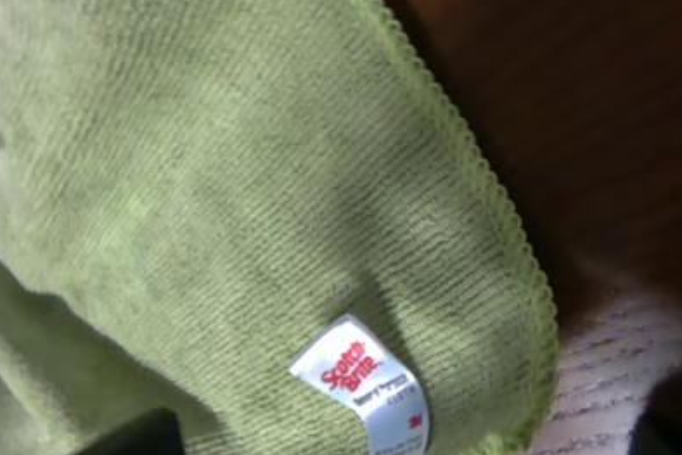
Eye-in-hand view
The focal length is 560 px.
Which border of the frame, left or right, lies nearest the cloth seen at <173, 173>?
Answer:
left
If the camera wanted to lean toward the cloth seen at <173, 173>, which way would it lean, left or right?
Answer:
left
